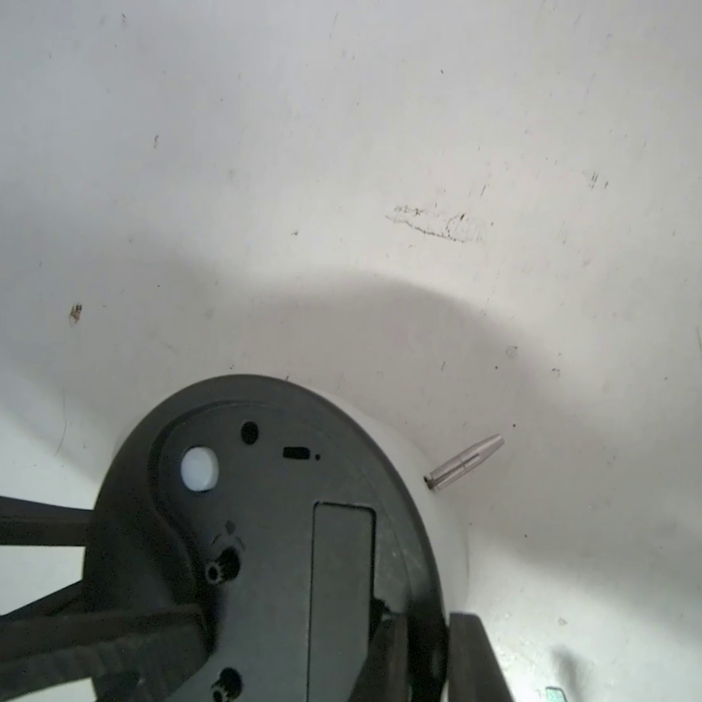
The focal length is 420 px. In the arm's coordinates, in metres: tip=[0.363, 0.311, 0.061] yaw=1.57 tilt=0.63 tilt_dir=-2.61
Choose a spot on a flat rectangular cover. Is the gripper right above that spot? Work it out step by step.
Flat rectangular cover: at (343, 618)
Spot straight below the gripper: (442, 553)
Offset right in the picture ≈ -0.011 m
Offset up in the picture ≈ 0.001 m
Picture right, in the arm's axes = (cos(yaw), sin(yaw)) = (cos(1.57), sin(1.57)) = (0.001, 1.000)
Picture up, in the arm's axes = (-sin(yaw), cos(yaw)) = (-1.000, 0.001)
Move = offset right * picture right + offset up * picture up = -0.011 * (0.001, 1.000) + 0.001 * (-1.000, 0.001) = (-0.001, -0.011) m
Target = tip + move = (0.363, 0.311) + (-0.001, -0.011) = (0.362, 0.300) m
Distance to move = sqrt((-0.001)^2 + (-0.011)^2) = 0.011 m
Lined up (within 0.02 m)? 0.011 < 0.02, so yes
